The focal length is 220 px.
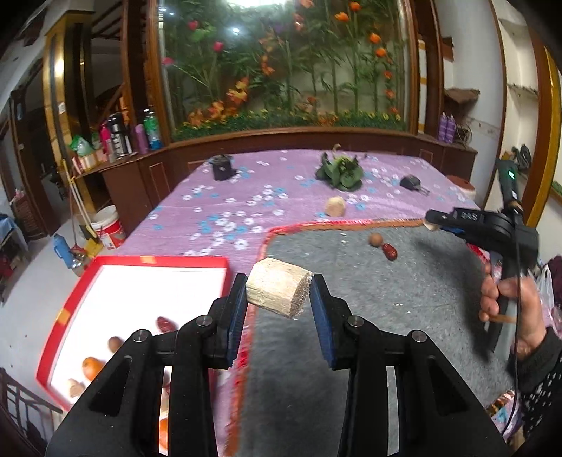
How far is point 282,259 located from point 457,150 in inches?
66.69

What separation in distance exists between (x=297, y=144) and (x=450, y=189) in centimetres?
106.0

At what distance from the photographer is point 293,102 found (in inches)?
50.70

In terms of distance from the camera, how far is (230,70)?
3.702 ft

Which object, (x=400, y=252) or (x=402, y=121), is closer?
(x=400, y=252)

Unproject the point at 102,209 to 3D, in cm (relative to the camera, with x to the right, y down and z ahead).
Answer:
(-172.6, -20.0, 160.9)

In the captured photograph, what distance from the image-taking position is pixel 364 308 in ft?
0.779

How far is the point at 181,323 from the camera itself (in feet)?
0.740

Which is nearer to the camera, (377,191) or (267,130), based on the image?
(377,191)

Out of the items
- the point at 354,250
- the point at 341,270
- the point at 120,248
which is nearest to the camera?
the point at 341,270

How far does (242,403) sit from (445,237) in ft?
1.374

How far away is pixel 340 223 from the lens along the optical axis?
37.4cm

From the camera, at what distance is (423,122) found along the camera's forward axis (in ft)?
4.353

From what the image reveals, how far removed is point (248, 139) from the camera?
1340 millimetres

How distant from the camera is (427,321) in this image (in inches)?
8.00

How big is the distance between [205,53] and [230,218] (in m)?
1.369

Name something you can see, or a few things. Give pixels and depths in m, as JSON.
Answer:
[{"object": "purple flowered tablecloth", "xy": [225, 211], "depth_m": 0.460}, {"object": "pale chunk", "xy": [334, 206], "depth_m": 0.397}, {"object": "grey mat", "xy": [404, 299], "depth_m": 0.238}, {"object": "red tray", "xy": [141, 262], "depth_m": 0.295}]

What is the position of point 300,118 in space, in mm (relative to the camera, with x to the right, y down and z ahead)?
(152, -756, 1336)
